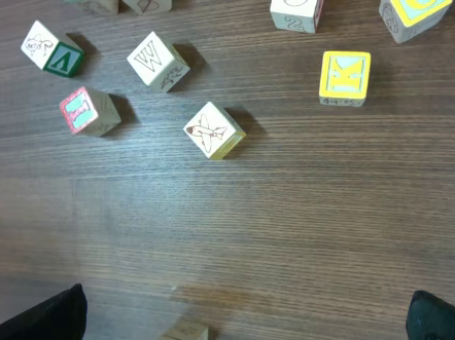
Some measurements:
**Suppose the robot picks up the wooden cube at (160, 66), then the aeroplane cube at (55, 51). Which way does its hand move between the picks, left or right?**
left

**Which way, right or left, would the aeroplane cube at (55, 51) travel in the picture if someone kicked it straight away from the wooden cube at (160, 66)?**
left

